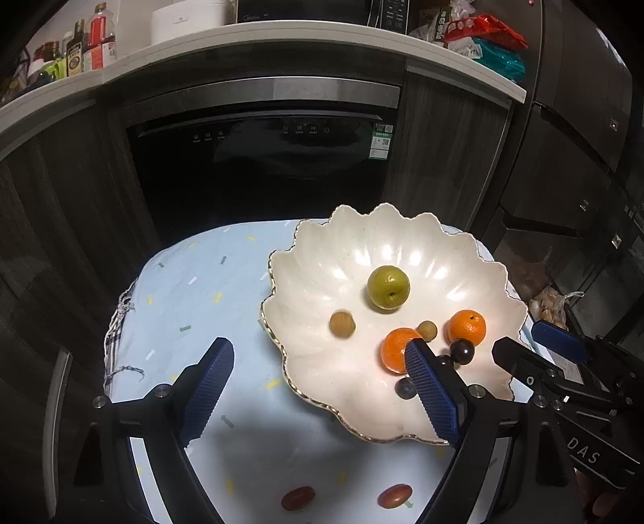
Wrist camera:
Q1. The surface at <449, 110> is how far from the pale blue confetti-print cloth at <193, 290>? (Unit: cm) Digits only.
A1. 61

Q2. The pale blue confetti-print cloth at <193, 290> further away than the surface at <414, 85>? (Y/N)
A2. N

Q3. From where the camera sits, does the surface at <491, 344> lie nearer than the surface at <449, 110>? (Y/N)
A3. Y

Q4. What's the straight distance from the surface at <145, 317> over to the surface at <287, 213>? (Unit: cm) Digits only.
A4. 42

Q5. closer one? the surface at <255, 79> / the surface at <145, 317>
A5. surface at <145, 317>

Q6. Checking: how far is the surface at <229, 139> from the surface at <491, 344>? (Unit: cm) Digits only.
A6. 56

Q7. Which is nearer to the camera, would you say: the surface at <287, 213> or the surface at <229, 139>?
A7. surface at <229, 139>

